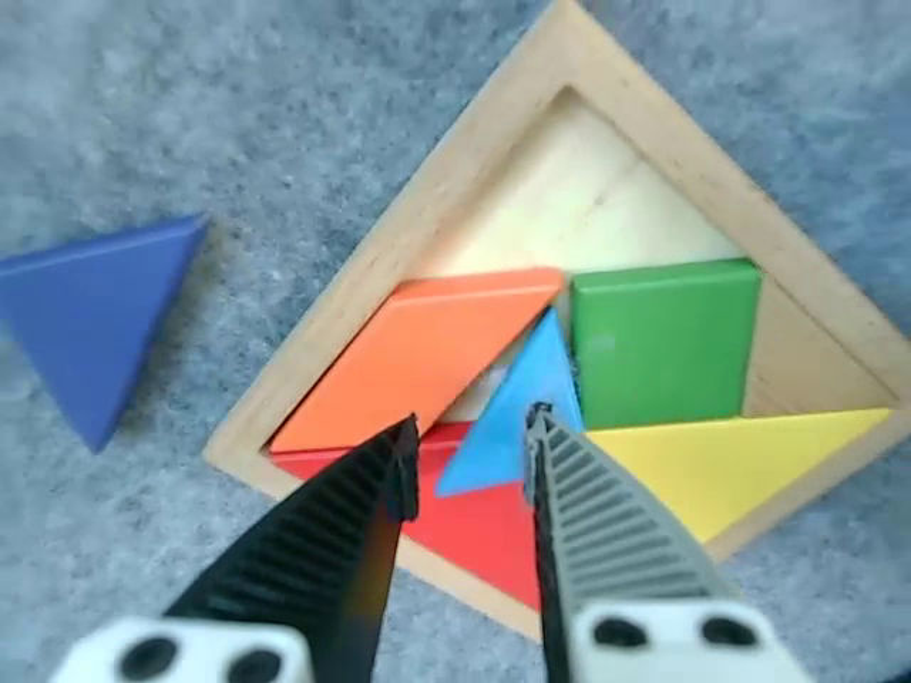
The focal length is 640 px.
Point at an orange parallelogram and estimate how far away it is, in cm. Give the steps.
Position in the image: (413, 356)
Endpoints: (371, 318), (454, 400)
Apparent size = sqrt((454 - 371)**2 + (400 - 318)**2) = 117 px
Physical size ~ 2.5 cm
Distance = focal length * physical size / apparent size = 640 * 2.5 / 117 = 13.7 cm
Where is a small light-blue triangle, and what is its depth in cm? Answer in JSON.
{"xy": [520, 392], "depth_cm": 13.6}
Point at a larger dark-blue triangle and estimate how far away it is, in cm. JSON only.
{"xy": [93, 320], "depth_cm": 12.9}
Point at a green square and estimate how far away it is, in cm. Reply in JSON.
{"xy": [662, 342], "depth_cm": 13.0}
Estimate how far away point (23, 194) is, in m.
0.125
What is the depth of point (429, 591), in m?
0.183
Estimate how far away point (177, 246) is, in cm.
12.1
